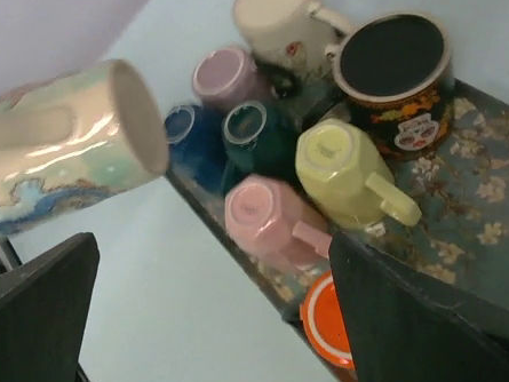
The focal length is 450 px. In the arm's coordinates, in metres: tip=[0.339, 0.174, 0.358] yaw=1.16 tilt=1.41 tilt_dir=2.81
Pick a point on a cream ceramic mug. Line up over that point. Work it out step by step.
Cream ceramic mug: at (281, 16)
Going straight down, the gripper lands at: (375, 366)
Gap right in the image: about -0.023 m
Gap up in the image: about 0.352 m
Image right, in the arm's axes = (cos(yaw), sin(yaw)) = (cos(1.16), sin(1.16)) = (0.399, 0.917)
Image up, in the arm's axes = (-sin(yaw), cos(yaw)) = (-0.917, 0.399)
Move = gap right * image right + gap up * image up = -0.023 * (0.399, 0.917) + 0.352 * (-0.917, 0.399) = (-0.332, 0.119) m
Goal = tip + move = (0.339, 0.174) + (-0.332, 0.119) = (0.007, 0.293) m
Length of the move = sqrt((-0.332)^2 + 0.119^2) = 0.353 m
Lined up before the move (within 0.02 m)? 0.353 >= 0.02, so no
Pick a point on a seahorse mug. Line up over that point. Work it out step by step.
Seahorse mug: at (26, 156)
Going straight down, the gripper lands at: (375, 366)
Gap right in the image: about -0.120 m
Gap up in the image: about 0.076 m
Image right, in the arm's axes = (cos(yaw), sin(yaw)) = (cos(1.16), sin(1.16)) = (0.399, 0.917)
Image up, in the arm's axes = (-sin(yaw), cos(yaw)) = (-0.917, 0.399)
Move = gap right * image right + gap up * image up = -0.120 * (0.399, 0.917) + 0.076 * (-0.917, 0.399) = (-0.118, -0.080) m
Goal = tip + move = (0.339, 0.174) + (-0.118, -0.080) = (0.221, 0.094) m
Length of the move = sqrt((-0.118)^2 + (-0.080)^2) = 0.143 m
Lined up before the move (within 0.02 m)? 0.143 >= 0.02, so no
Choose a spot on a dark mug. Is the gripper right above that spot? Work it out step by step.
Dark mug: at (392, 72)
Going straight down, the gripper lands at: (375, 366)
Gap right in the image: about 0.073 m
Gap up in the image: about 0.228 m
Image right, in the arm's axes = (cos(yaw), sin(yaw)) = (cos(1.16), sin(1.16)) = (0.399, 0.917)
Image up, in the arm's axes = (-sin(yaw), cos(yaw)) = (-0.917, 0.399)
Move = gap right * image right + gap up * image up = 0.073 * (0.399, 0.917) + 0.228 * (-0.917, 0.399) = (-0.180, 0.158) m
Goal = tip + move = (0.339, 0.174) + (-0.180, 0.158) = (0.159, 0.332) m
Length of the move = sqrt((-0.180)^2 + 0.158^2) = 0.240 m
Lined up (within 0.02 m)? 0.240 >= 0.02, so no
